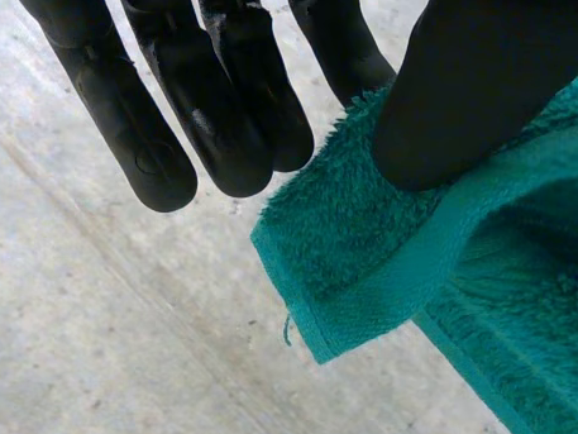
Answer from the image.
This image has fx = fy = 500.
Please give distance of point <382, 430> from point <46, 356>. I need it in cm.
45.4 cm
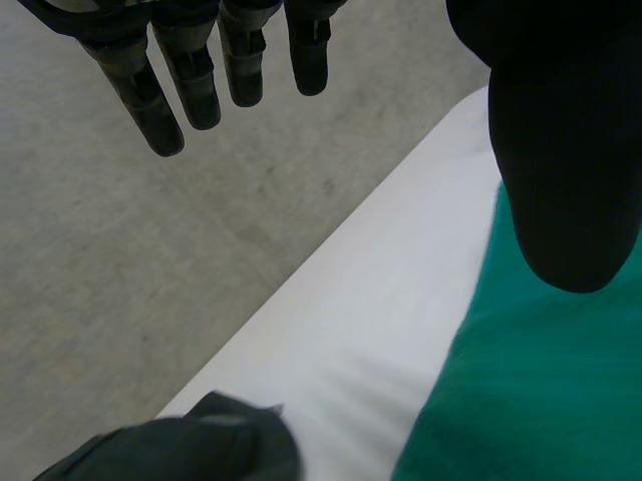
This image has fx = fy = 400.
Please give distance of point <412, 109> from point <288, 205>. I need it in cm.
37.7 cm
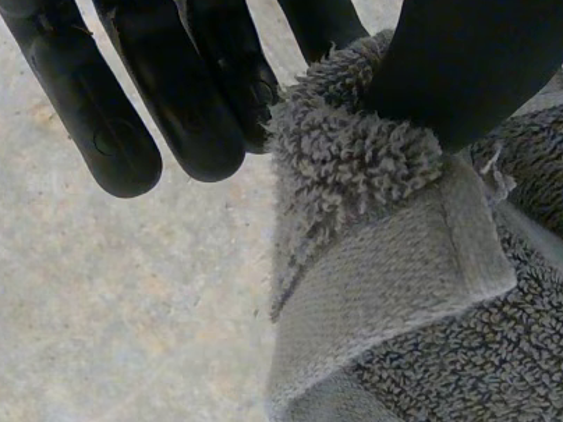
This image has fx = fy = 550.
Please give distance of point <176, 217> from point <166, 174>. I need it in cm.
4.9 cm
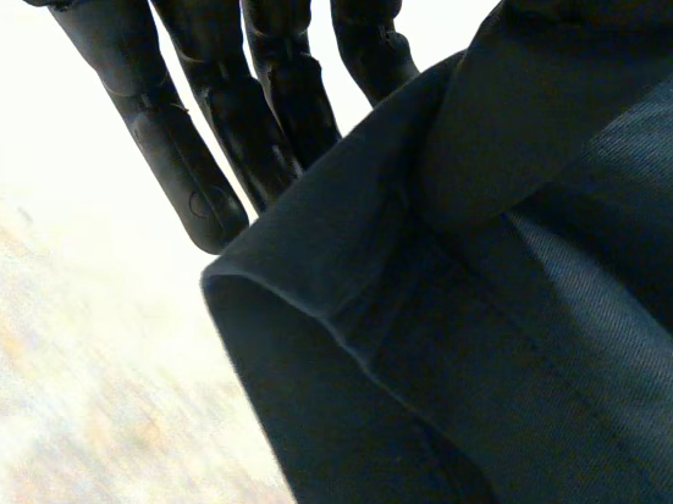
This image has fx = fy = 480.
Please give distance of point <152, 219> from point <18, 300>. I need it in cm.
19.7 cm
